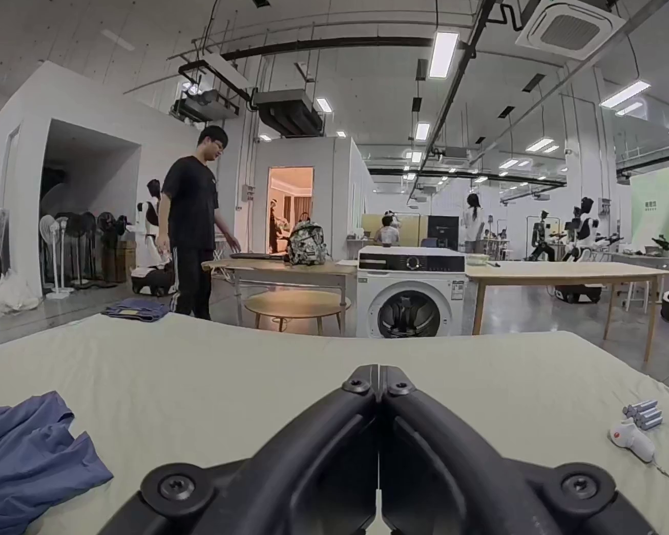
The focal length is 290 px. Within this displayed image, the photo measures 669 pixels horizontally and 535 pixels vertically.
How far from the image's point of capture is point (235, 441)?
49.6 centimetres

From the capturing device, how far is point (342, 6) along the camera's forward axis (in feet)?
13.354

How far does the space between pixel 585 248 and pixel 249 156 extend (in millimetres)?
6956

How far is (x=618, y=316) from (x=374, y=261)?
3465 mm

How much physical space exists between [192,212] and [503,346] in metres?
1.920

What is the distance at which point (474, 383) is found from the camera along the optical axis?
692mm

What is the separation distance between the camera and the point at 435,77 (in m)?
3.691

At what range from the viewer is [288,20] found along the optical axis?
14.772 feet

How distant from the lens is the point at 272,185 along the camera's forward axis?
704.0 centimetres

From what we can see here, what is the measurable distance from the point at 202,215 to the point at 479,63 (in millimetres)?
7334

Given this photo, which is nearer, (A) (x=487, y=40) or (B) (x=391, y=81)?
(A) (x=487, y=40)

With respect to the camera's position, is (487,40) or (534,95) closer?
(487,40)

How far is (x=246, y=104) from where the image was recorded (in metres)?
5.836

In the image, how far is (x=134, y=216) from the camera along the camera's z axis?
4.365 m

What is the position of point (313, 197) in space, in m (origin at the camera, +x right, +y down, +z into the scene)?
(-0.503, -1.606, 6.646)

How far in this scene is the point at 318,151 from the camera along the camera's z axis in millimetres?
6474

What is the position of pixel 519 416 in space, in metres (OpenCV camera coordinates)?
(0.398, 0.350, 0.513)

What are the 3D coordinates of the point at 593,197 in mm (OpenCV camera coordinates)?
(5660, -1444, 4517)

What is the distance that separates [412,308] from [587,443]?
124.3 centimetres

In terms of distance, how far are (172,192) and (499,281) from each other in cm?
210.1

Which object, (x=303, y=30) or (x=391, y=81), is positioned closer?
(x=303, y=30)

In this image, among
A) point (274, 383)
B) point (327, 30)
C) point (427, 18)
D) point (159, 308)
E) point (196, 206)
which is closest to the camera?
point (274, 383)

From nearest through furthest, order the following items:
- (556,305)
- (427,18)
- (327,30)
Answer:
(556,305), (427,18), (327,30)
